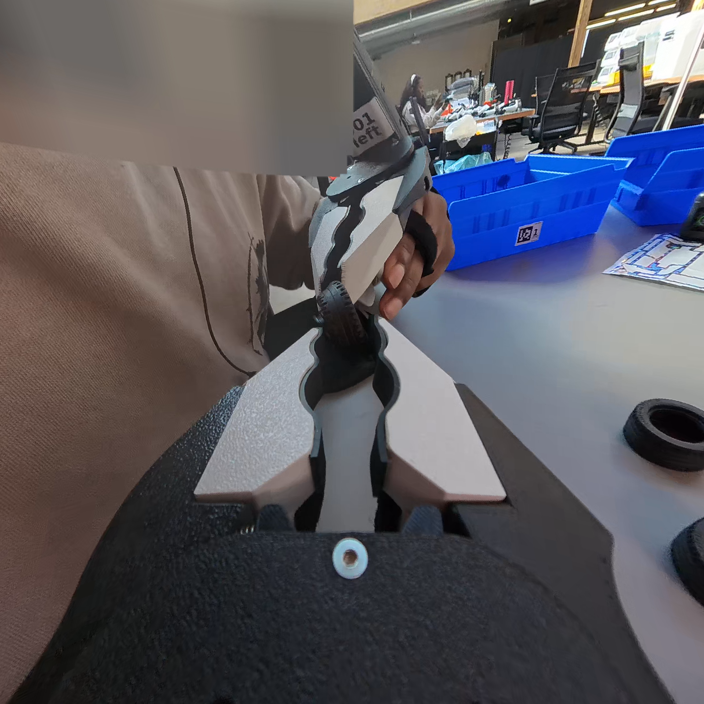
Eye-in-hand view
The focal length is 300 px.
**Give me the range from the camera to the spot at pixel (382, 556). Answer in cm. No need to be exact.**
Roughly 5 centimetres from the viewpoint.

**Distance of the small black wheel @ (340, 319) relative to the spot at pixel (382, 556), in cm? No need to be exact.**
roughly 9 centimetres

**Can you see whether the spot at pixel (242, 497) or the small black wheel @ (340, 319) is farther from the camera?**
Probably the small black wheel @ (340, 319).

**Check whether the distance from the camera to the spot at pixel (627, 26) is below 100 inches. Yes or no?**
No.

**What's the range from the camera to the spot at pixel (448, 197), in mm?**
Roughly 581 millimetres.

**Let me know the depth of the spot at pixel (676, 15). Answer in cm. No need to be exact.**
It's about 291 centimetres away.

